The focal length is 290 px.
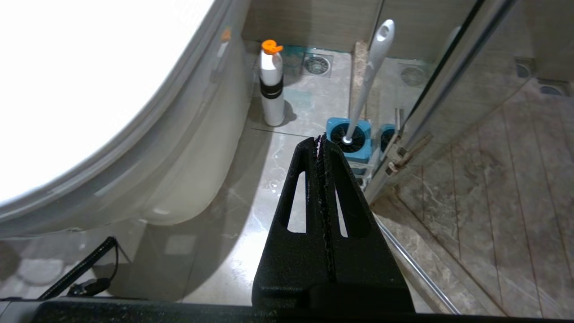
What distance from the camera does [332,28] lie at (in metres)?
0.899

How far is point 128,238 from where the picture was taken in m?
0.699

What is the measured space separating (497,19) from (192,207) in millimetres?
649

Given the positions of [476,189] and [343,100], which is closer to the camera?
[476,189]

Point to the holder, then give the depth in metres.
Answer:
(350, 139), 0.628 metres

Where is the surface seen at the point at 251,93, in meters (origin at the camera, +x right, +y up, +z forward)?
(-0.115, 0.207, 0.877)

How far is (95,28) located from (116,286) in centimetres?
55.4

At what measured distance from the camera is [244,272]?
2.176 feet

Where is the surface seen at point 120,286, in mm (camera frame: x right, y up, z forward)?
(-388, -290, 651)

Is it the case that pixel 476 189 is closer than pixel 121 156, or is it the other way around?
pixel 121 156

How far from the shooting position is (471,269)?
2.100ft

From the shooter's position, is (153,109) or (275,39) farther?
(275,39)

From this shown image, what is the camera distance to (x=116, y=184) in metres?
0.345

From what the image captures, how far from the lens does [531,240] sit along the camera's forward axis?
687mm

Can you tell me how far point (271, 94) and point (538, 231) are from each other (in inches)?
28.94

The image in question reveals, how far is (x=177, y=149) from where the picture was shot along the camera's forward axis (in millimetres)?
447

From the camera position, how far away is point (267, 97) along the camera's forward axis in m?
0.720

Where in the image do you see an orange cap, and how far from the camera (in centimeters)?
(271, 47), 61.0 centimeters

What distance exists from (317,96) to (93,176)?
0.685 m
